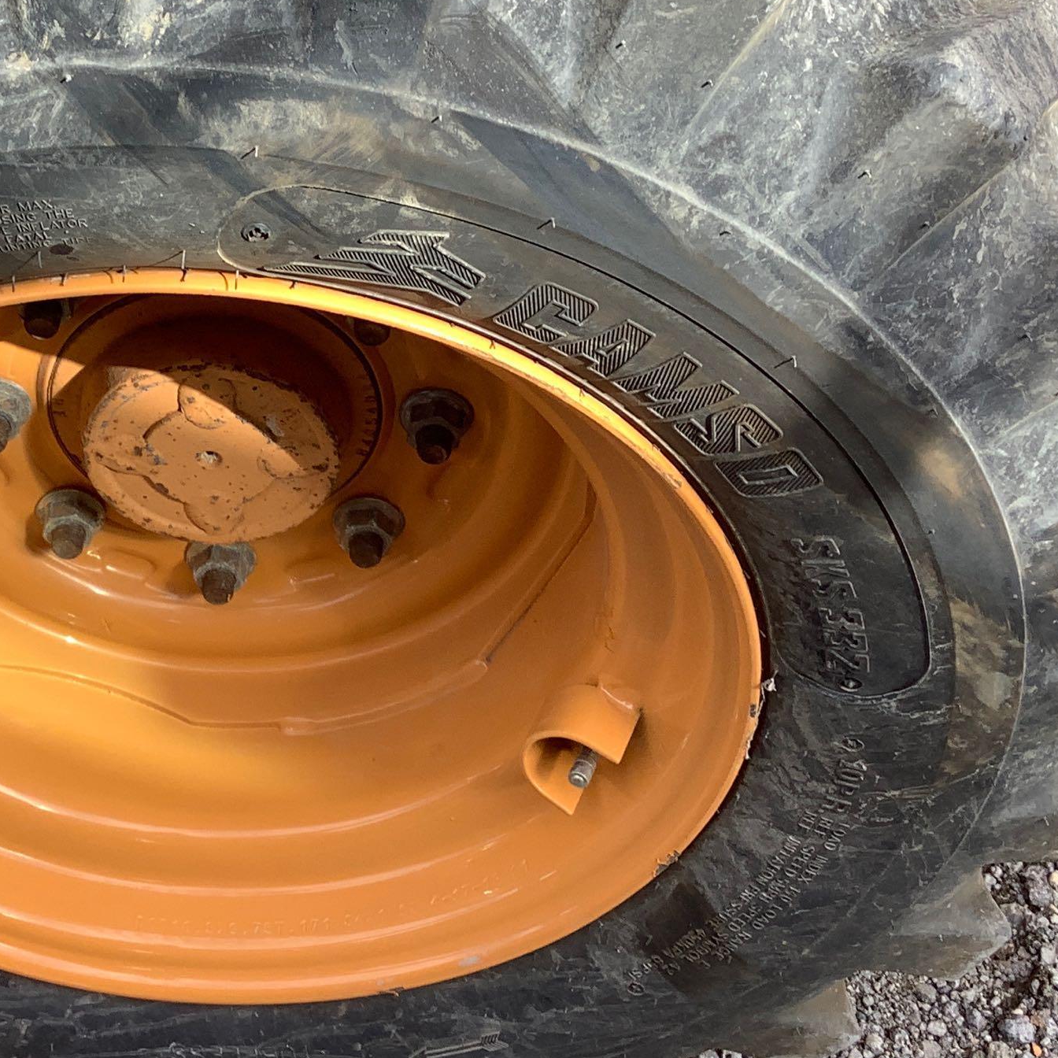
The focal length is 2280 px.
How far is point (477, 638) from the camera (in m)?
1.02
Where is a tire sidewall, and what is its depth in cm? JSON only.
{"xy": [209, 200], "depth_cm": 73.3}
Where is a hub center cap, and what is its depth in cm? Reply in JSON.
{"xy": [209, 453], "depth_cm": 95.1}
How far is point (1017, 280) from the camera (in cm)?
75.3
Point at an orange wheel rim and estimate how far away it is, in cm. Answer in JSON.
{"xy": [164, 698], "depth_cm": 103.5}
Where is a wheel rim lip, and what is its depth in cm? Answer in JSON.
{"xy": [174, 951], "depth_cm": 95.5}
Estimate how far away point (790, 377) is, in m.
0.75
